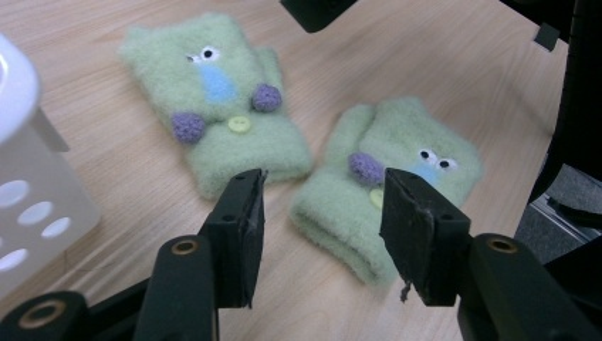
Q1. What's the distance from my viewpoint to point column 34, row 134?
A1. ~75 millimeters

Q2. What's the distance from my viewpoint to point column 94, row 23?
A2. ~188 millimeters

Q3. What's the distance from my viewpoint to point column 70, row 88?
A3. ~162 millimeters

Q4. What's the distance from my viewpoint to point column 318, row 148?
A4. ~181 millimeters

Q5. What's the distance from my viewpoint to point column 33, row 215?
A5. ~95 millimeters

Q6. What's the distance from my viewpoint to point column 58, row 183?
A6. ~95 millimeters

